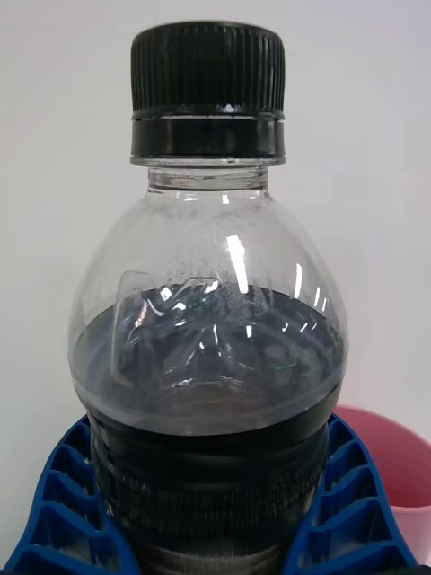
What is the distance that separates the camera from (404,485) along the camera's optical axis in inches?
15.78

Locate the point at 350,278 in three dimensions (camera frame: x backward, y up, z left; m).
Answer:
(-0.434, 0.014, -0.168)

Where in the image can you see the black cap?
(208,89)

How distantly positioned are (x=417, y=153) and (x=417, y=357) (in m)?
0.301

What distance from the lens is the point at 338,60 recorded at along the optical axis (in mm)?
373

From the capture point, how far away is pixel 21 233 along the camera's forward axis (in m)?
0.284

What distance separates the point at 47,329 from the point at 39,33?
0.964 feet

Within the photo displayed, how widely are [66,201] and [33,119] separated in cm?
9.9

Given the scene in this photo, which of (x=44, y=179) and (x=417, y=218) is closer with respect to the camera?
(x=44, y=179)

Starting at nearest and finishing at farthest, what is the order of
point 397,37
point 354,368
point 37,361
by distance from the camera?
point 37,361 < point 397,37 < point 354,368

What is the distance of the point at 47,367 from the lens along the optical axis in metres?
0.282

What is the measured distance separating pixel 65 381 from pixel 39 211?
14.3 centimetres

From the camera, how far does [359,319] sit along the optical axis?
1.507 ft

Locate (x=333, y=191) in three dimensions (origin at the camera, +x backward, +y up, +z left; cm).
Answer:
(-39.7, 11.0, -13.5)

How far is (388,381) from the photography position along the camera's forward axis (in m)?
0.524

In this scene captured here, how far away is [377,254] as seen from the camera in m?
0.449

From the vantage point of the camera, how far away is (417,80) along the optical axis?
1.318 ft

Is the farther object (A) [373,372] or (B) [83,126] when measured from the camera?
(A) [373,372]
